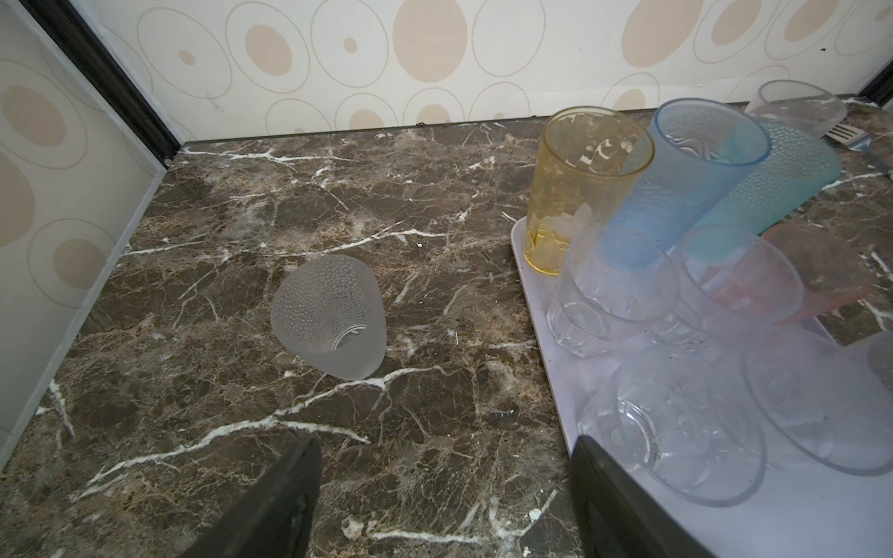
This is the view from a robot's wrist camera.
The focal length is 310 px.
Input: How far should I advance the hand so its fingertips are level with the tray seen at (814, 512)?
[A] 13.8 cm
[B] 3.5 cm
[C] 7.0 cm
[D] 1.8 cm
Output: [C] 7.0 cm
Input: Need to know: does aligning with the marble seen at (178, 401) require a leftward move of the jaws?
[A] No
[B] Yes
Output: [B] Yes
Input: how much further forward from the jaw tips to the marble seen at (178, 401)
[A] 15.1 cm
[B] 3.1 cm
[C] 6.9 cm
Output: [A] 15.1 cm
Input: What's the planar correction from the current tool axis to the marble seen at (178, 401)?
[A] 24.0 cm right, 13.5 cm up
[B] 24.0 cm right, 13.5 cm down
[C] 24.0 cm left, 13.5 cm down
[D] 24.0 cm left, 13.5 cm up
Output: [C] 24.0 cm left, 13.5 cm down
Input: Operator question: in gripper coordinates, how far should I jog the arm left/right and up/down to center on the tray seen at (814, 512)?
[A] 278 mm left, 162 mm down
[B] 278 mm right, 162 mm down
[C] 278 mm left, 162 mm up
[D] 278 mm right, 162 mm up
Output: [B] 278 mm right, 162 mm down
